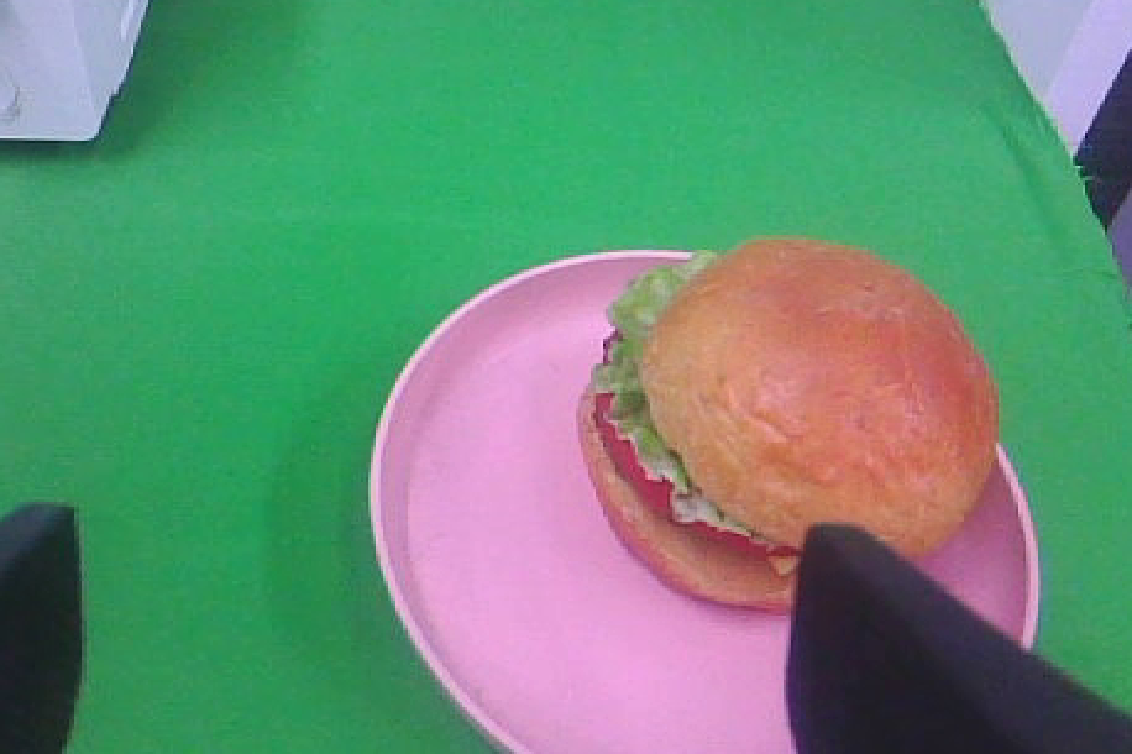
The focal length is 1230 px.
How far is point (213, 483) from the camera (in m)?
0.417
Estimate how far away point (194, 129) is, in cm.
54.6
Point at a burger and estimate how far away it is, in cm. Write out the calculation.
Pixel: (782, 386)
Edges: (593, 487), (969, 341)
Size in pixels = √((969 - 593)² + (487 - 341)²) = 403 px
Physical size ≈ 11.6 cm
Depth = focal length × physical size / size in pixels = 1230 × 11.6 / 403 = 35.4 cm
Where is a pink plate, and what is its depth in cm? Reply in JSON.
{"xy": [633, 693], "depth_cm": 36.0}
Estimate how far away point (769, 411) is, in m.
0.331
